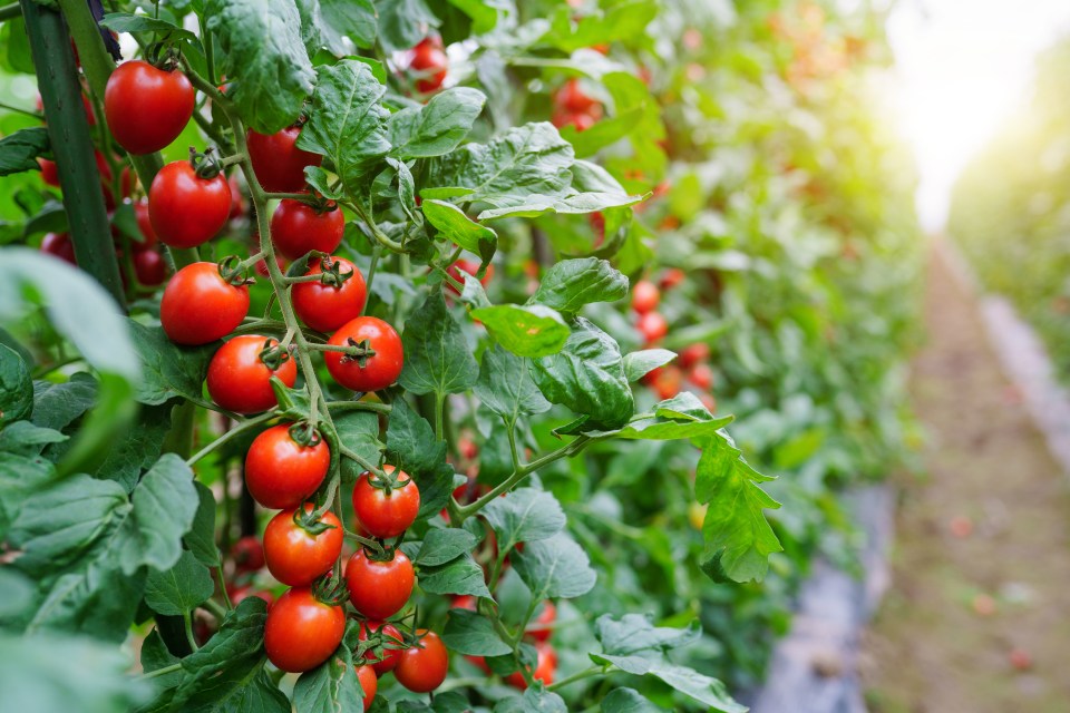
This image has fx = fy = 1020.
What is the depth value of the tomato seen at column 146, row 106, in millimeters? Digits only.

340

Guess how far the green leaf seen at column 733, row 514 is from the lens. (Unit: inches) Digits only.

15.3

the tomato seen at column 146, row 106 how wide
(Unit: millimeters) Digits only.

30

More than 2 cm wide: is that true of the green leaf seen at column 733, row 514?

Yes.

